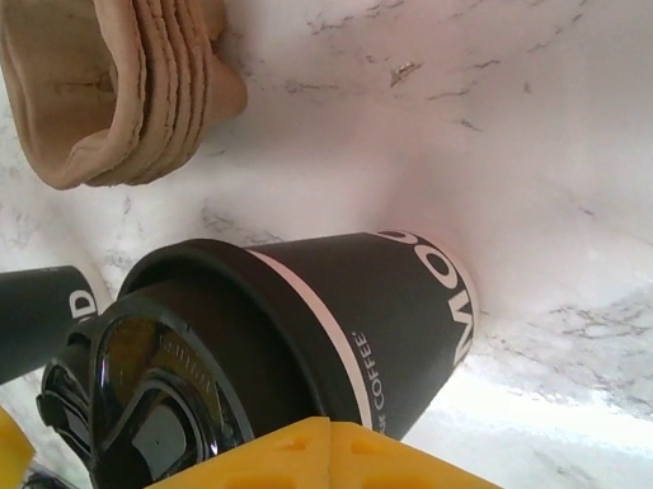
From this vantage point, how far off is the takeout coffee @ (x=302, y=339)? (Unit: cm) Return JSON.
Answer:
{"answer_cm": 10.5}
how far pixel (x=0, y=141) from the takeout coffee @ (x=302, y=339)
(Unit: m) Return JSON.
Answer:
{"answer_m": 0.479}
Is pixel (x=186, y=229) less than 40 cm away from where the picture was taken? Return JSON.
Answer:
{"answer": true}
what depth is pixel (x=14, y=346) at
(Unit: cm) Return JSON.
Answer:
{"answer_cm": 32.2}
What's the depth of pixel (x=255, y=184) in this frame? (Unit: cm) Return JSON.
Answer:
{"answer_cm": 25.9}
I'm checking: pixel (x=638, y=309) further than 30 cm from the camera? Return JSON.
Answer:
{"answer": false}
